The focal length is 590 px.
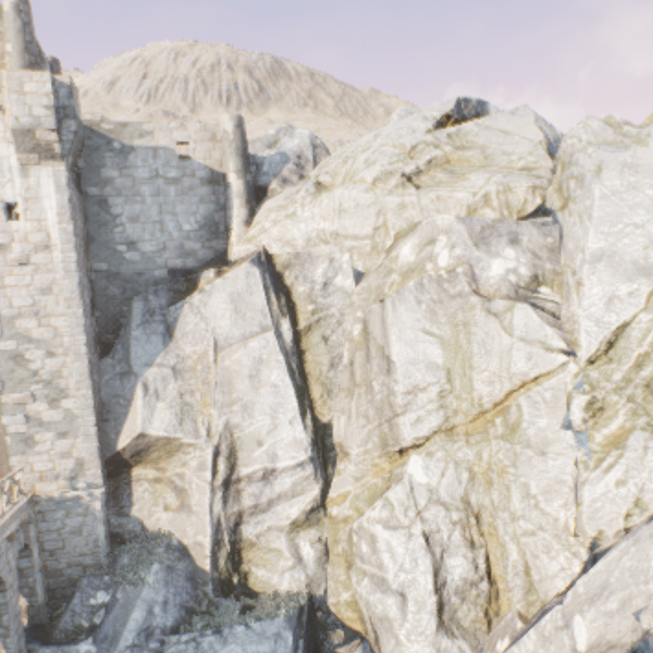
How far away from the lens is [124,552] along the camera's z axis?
71.9ft

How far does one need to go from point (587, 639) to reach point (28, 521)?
61.3 ft

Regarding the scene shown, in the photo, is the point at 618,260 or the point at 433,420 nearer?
the point at 618,260

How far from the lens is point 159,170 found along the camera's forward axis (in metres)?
25.9

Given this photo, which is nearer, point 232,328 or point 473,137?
point 232,328

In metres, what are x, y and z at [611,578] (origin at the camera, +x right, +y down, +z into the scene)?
(5.31, 4.69, 10.22)

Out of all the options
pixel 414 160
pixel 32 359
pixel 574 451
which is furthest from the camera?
pixel 414 160

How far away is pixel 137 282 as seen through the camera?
25600 millimetres

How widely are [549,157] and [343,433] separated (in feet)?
41.3

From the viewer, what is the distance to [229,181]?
1027 inches

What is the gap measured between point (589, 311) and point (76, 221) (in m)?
18.3

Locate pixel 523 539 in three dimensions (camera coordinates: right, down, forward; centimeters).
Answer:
(493, 534, 1396)

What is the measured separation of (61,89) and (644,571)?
76.2 ft

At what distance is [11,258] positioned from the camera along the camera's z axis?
21.8 m

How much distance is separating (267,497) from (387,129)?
56.3 feet

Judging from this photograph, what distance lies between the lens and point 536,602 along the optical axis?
13153 mm

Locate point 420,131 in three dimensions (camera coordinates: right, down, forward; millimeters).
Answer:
(4078, -8202, 25900)

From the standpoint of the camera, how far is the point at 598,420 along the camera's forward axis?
13.7 m

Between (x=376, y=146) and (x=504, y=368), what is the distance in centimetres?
1339

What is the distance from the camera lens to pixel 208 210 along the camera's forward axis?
86.3 feet

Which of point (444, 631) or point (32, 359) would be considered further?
point (32, 359)

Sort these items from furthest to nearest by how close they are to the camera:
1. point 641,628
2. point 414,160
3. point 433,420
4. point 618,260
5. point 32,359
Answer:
1. point 414,160
2. point 32,359
3. point 433,420
4. point 618,260
5. point 641,628

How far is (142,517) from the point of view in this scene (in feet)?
73.2
